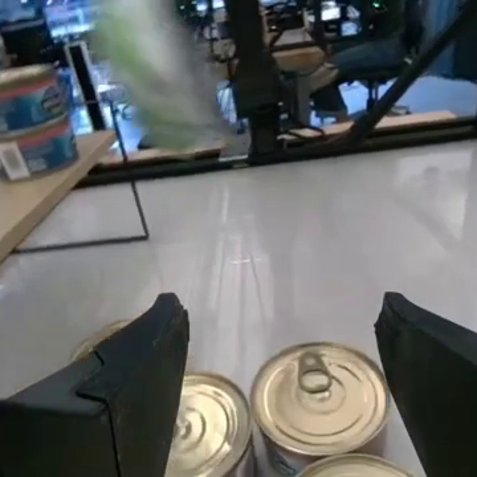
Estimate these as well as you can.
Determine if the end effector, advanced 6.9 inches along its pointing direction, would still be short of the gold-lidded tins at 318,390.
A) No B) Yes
A
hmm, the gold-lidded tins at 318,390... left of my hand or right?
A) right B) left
A
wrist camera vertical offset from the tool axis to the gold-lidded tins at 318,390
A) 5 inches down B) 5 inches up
A
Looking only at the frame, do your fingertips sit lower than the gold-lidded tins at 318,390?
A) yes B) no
B
